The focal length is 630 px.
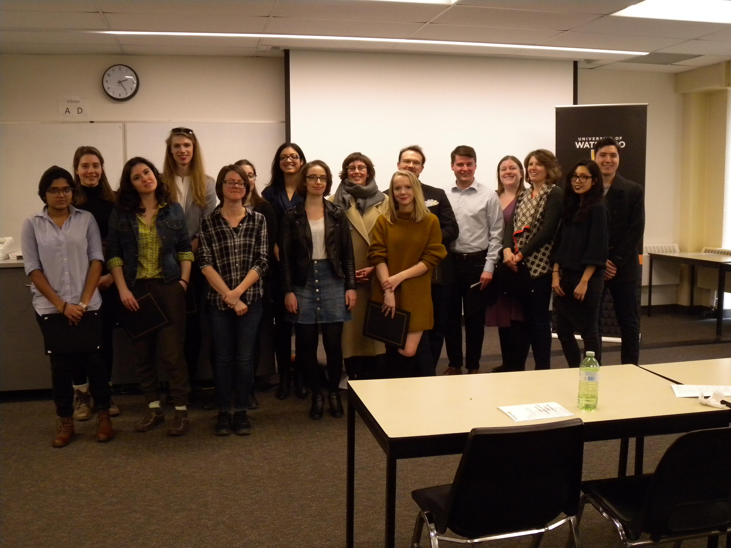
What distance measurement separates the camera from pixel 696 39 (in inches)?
212

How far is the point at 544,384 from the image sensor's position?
2.18m

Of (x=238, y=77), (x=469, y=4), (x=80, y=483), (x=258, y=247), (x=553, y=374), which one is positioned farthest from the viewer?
(x=238, y=77)

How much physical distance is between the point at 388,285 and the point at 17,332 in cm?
230

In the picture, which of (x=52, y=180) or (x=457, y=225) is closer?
(x=52, y=180)

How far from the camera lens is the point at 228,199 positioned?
3.28 metres

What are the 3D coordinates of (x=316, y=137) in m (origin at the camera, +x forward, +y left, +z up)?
(5.83, 0.46, 1.28)

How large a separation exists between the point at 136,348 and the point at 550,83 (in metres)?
4.83

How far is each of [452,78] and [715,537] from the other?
16.2ft

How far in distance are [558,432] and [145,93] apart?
537 cm

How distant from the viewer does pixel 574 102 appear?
6.32m

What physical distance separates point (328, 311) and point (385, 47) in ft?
10.3

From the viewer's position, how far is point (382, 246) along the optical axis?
3.50m

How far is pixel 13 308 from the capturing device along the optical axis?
381 cm

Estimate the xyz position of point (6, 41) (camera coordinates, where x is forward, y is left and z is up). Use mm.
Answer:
(5145, 2948, 1910)

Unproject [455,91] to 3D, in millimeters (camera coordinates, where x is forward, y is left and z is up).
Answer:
(6051, -866, 1768)

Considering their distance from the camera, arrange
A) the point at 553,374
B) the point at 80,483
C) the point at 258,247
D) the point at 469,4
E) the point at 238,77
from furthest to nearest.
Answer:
1. the point at 238,77
2. the point at 469,4
3. the point at 258,247
4. the point at 80,483
5. the point at 553,374

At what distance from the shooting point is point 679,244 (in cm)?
707

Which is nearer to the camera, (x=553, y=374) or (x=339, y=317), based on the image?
(x=553, y=374)

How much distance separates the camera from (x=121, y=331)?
3828mm

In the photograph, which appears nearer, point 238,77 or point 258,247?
point 258,247

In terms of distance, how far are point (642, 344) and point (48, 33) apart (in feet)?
18.0

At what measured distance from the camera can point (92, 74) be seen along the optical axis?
18.8 feet
